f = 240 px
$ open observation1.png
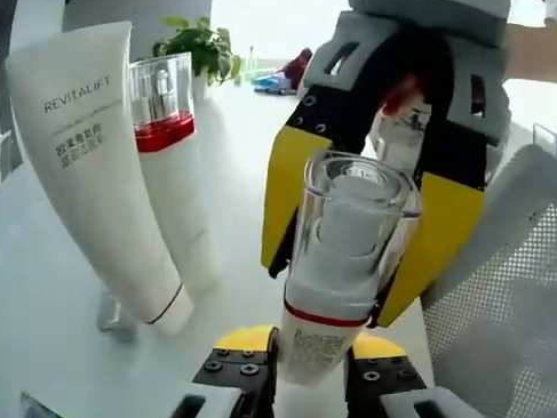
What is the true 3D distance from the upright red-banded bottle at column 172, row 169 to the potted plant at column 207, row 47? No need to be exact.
They're about 78cm apart.

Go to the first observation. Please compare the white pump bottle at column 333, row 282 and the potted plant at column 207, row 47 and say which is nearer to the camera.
Closer: the white pump bottle

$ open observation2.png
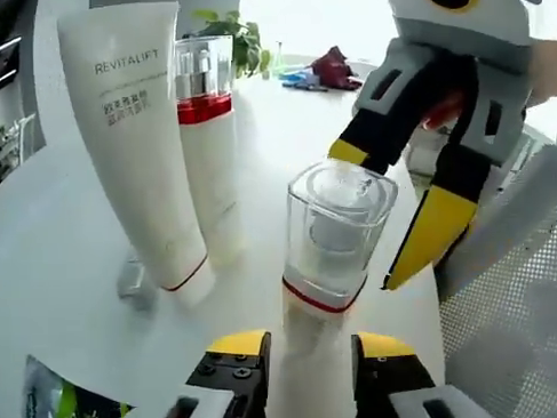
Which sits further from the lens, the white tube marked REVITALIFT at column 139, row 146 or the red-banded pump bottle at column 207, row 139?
The red-banded pump bottle is the more distant one.

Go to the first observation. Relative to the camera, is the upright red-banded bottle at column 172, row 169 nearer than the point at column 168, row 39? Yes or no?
yes

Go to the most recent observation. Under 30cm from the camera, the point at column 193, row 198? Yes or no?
yes

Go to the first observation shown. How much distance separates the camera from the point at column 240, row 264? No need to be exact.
That's 21cm.

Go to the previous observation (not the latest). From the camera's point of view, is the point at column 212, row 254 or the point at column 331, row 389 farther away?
The more distant is the point at column 212, row 254.

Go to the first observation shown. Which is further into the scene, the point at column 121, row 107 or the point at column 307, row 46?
The farther one is the point at column 307, row 46.

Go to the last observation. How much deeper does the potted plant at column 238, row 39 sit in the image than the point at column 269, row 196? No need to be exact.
It's 40cm deeper.

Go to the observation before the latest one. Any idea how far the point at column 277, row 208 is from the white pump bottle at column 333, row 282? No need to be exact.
Approximately 3cm.

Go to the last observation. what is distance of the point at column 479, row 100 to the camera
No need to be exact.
8cm from the camera.

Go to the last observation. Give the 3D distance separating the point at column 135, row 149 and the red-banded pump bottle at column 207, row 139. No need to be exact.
5cm or so.

